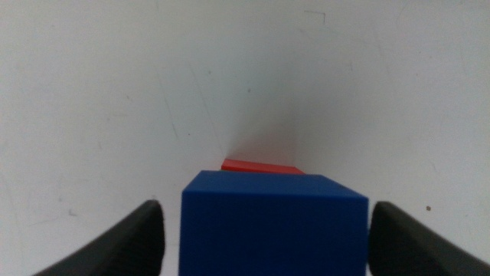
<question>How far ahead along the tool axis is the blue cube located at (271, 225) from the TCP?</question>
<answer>0.7 in</answer>
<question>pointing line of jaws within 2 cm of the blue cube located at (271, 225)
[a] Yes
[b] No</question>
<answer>a</answer>
